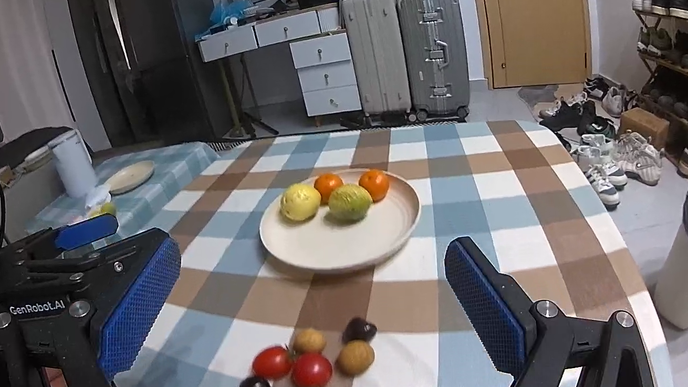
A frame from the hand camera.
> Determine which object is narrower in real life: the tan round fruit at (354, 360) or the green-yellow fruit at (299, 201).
the tan round fruit
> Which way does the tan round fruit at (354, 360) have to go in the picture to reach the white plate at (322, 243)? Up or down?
up
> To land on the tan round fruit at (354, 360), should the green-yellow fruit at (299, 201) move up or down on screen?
down
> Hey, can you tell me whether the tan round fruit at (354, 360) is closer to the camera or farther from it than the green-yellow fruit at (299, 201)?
closer
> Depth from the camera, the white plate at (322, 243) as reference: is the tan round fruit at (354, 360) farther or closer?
closer
